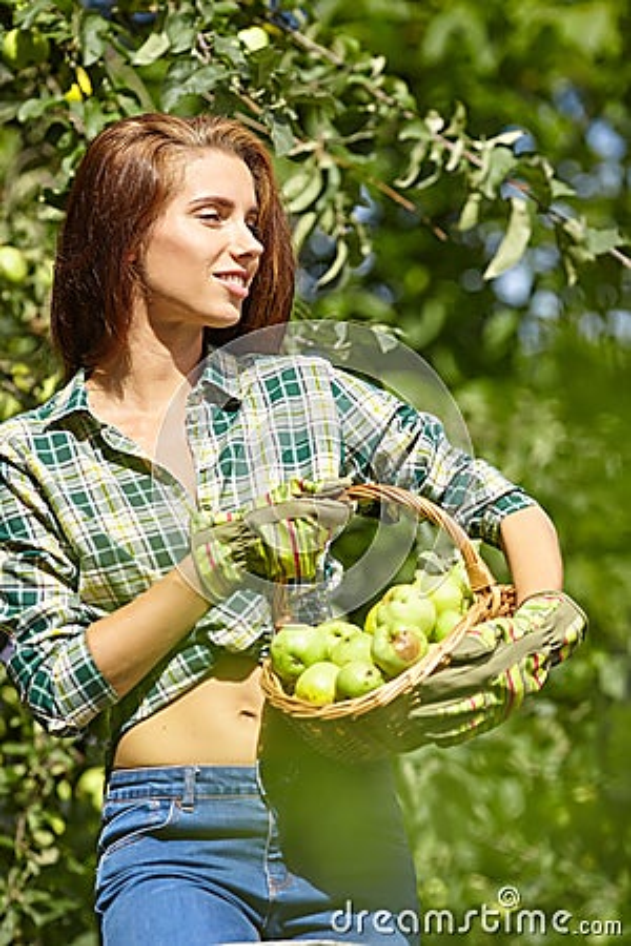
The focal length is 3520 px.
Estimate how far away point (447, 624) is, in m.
4.146
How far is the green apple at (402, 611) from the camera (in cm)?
412.4
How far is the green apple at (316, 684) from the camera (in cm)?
408.9
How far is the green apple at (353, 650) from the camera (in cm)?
409.8
